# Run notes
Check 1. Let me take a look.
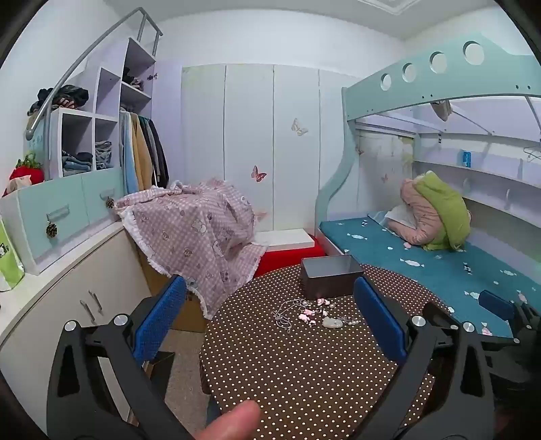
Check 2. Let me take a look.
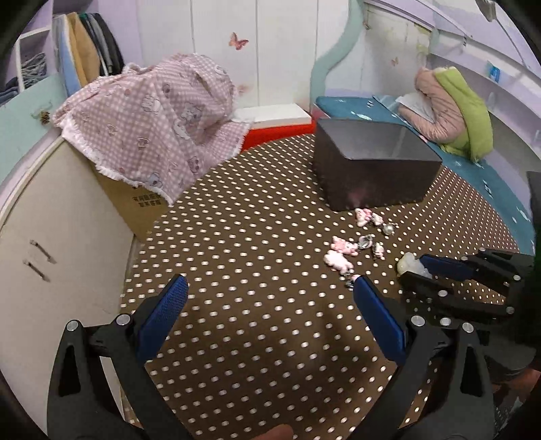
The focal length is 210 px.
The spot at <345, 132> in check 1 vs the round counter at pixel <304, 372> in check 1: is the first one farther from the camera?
yes
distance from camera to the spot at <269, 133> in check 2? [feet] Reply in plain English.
The depth at the spot at <269, 133> in check 2 is 3.7 feet.
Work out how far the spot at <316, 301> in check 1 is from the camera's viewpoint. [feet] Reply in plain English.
The photo places the spot at <316, 301> in check 1 at a depth of 1.5 feet.
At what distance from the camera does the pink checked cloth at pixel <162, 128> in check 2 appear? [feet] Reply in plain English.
The camera sees the pink checked cloth at pixel <162, 128> in check 2 at a depth of 1.9 feet.
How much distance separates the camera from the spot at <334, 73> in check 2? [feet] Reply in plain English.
The distance from the camera to the spot at <334, 73> in check 2 comes out to 3.8 feet.
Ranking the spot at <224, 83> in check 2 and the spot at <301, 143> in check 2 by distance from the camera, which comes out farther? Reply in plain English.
Given the spot at <224, 83> in check 2 and the spot at <301, 143> in check 2, the farther one from the lens is the spot at <224, 83> in check 2.
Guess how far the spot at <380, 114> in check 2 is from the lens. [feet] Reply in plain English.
The depth at the spot at <380, 114> in check 2 is 3.7 feet.
